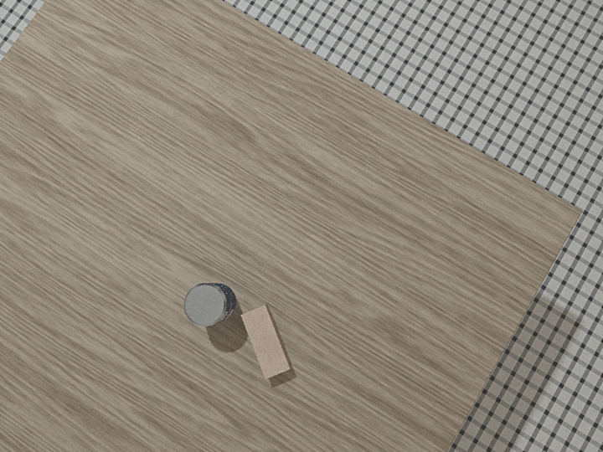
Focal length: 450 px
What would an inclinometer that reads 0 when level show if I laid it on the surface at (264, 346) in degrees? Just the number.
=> 0
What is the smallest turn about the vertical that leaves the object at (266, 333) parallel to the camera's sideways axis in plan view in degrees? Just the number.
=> 68
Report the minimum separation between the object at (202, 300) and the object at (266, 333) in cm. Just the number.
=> 1.9
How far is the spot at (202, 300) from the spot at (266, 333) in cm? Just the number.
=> 14.0
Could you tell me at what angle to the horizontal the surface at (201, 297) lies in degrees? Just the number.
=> 0
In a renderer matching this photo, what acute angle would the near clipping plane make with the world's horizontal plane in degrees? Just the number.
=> 8
